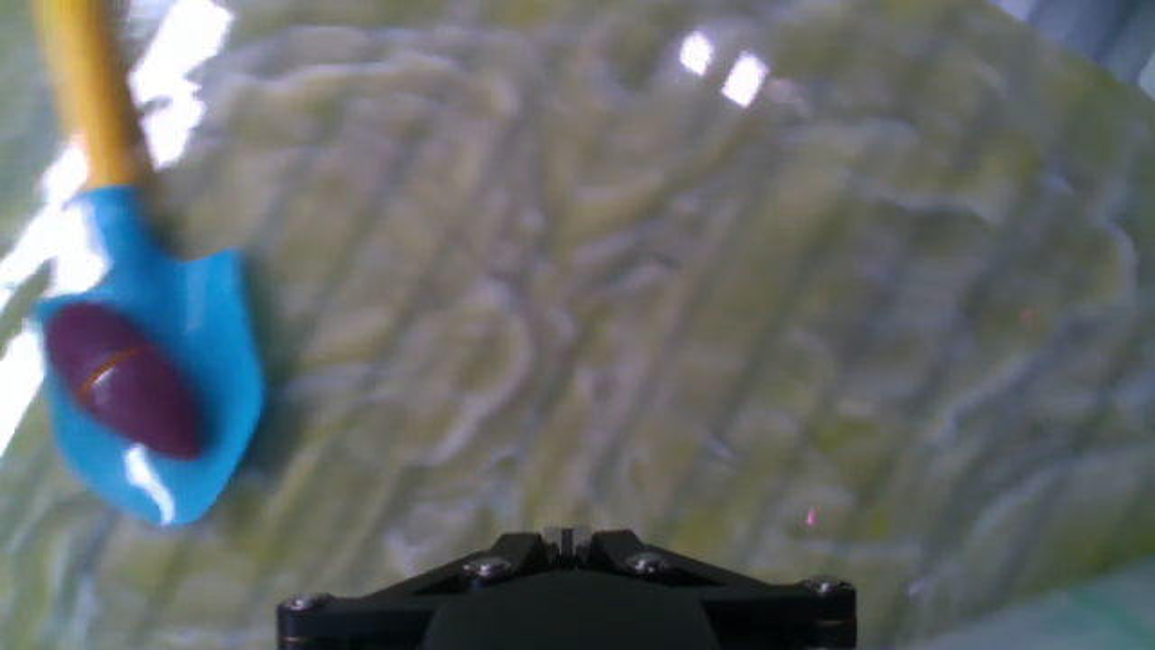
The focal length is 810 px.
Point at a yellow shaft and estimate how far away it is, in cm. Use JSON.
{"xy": [78, 37], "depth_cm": 38.0}
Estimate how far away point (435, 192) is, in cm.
39.0
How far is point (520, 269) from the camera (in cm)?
39.2
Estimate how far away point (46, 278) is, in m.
0.385
